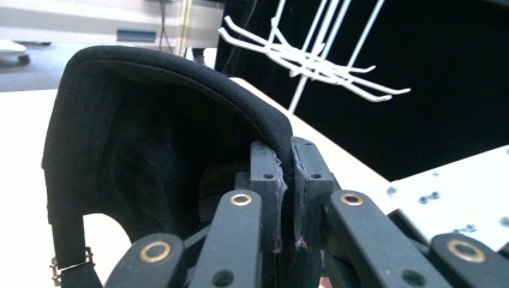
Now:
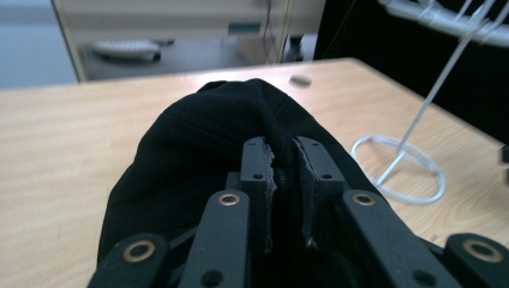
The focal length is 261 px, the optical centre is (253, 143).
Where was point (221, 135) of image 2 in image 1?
moved
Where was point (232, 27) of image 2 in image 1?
[121, 32]
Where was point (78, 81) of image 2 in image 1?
out of view
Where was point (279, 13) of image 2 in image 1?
[175, 24]
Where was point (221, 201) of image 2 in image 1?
on the gripper
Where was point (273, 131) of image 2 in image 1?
moved
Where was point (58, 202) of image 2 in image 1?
out of view
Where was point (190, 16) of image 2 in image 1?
[65, 16]
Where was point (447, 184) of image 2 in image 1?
hidden
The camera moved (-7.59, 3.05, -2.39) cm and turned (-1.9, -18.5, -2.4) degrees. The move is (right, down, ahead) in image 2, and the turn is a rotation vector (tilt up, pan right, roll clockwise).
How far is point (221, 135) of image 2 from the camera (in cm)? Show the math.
In image 1: it moved, so can't triangulate
Depth by eye ~ 14.3 cm
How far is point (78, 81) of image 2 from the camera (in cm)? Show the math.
In image 1: out of view, so can't triangulate
Depth by eye ~ 118.7 cm
